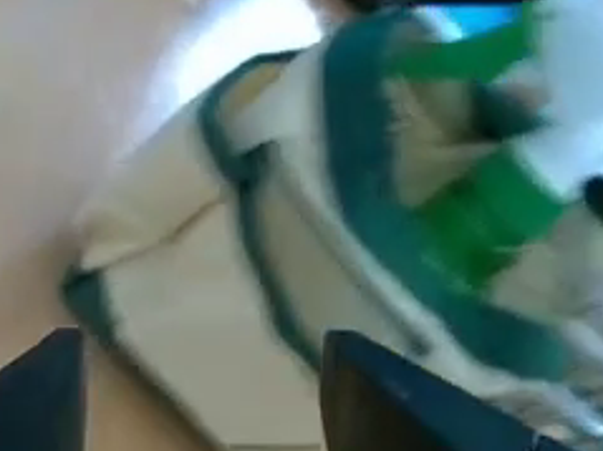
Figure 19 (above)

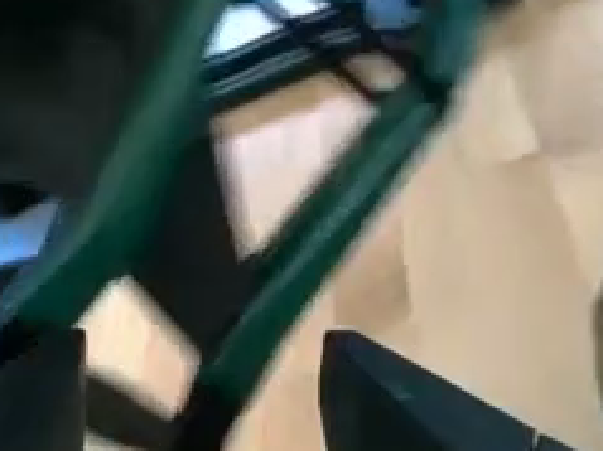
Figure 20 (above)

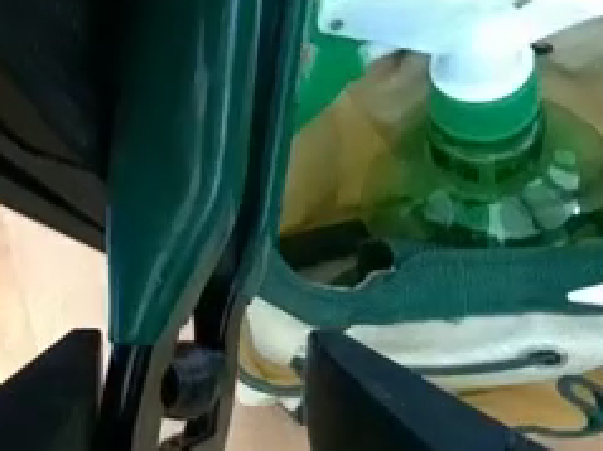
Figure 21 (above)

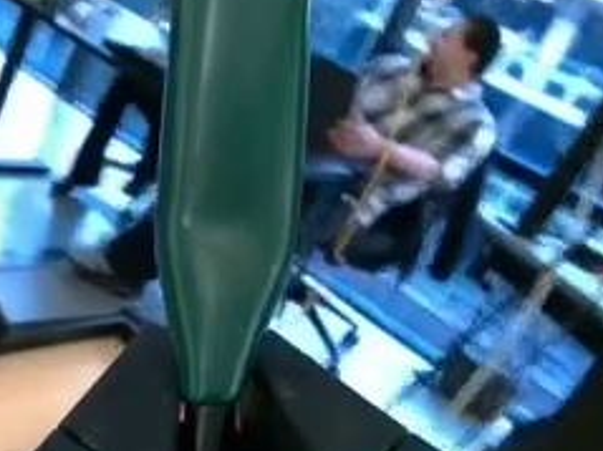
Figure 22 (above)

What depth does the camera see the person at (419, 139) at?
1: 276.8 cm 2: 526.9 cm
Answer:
1: 276.8 cm
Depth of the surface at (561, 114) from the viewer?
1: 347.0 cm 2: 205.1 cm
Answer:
1: 347.0 cm
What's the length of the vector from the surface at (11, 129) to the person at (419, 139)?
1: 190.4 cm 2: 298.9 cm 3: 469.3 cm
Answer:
1: 190.4 cm
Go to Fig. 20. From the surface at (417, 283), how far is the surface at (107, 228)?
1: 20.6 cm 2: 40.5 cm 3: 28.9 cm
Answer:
2: 40.5 cm
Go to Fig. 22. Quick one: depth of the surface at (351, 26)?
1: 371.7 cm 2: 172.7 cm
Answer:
1: 371.7 cm
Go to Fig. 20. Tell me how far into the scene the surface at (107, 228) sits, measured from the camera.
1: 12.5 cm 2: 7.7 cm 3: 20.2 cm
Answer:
1: 12.5 cm
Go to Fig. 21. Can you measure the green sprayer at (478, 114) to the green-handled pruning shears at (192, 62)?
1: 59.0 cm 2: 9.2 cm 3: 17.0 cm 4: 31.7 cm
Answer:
3: 17.0 cm
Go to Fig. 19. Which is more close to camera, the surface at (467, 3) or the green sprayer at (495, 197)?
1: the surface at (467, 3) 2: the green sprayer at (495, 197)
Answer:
2: the green sprayer at (495, 197)
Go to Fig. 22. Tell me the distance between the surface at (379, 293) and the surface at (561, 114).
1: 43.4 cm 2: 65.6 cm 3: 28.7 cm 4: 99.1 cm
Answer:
4: 99.1 cm
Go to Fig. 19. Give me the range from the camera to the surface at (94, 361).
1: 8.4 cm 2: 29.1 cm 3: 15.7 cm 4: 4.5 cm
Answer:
2: 29.1 cm
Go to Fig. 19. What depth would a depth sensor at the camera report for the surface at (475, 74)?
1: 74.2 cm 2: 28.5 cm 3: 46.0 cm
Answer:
2: 28.5 cm
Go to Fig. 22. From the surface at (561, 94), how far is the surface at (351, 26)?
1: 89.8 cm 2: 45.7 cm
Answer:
1: 89.8 cm
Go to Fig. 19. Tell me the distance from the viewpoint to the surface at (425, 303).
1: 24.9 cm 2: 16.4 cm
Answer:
1: 24.9 cm
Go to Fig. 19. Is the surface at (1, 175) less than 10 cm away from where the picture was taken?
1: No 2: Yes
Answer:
1: No
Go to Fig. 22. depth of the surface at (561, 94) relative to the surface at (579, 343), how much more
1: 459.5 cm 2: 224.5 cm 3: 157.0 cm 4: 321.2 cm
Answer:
2: 224.5 cm
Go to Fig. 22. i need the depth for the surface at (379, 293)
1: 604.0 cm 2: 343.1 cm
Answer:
2: 343.1 cm
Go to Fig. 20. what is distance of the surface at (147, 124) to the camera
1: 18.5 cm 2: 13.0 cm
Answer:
2: 13.0 cm
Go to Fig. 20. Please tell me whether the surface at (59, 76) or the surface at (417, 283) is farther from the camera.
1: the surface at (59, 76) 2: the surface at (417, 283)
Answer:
2: the surface at (417, 283)
